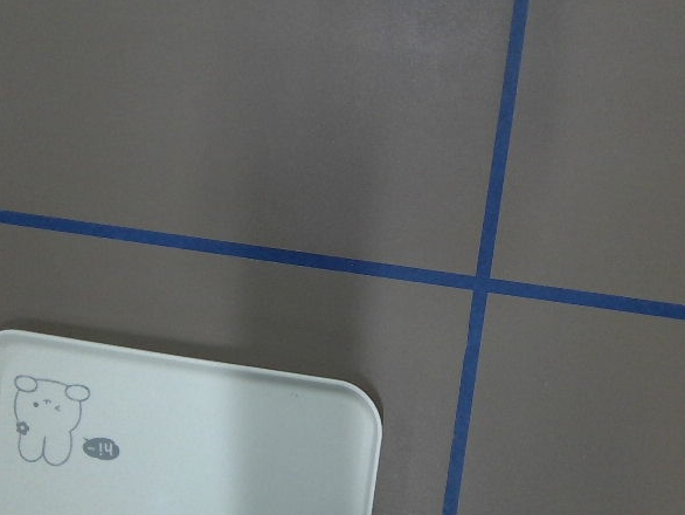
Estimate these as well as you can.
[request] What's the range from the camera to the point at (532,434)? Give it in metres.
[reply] 0.38 m.
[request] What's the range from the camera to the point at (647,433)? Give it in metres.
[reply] 0.37 m.
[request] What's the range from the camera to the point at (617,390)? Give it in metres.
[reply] 0.37 m.
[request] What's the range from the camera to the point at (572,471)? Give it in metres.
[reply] 0.38 m.
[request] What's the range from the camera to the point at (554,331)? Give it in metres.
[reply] 0.38 m.
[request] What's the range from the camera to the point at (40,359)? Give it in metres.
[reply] 0.41 m.
